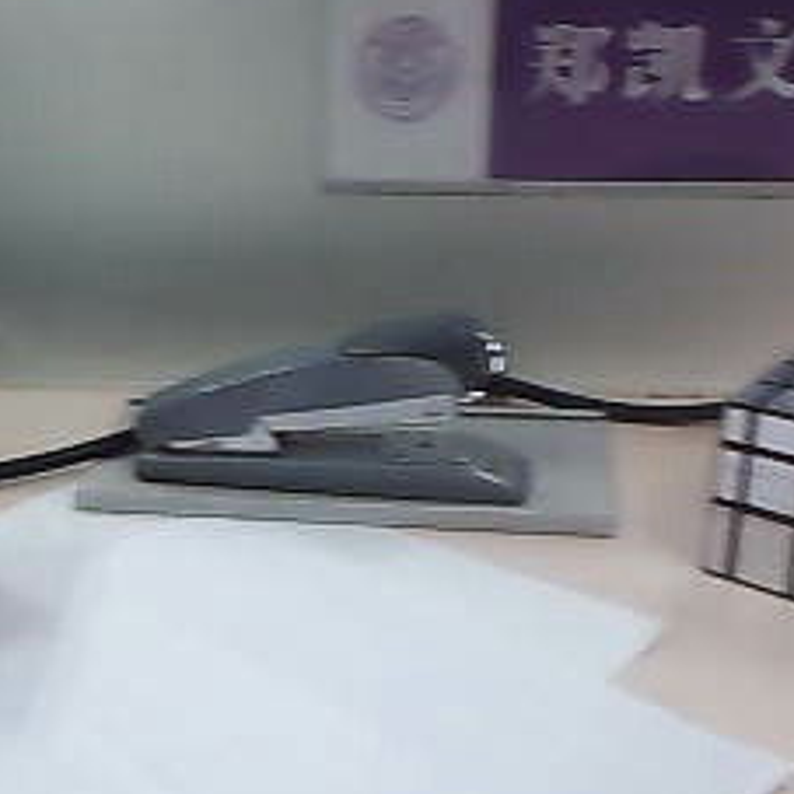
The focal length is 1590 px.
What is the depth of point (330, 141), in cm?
58.8
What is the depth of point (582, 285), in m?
0.600
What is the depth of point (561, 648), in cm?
45.3
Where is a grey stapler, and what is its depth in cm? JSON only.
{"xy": [355, 414], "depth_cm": 53.6}
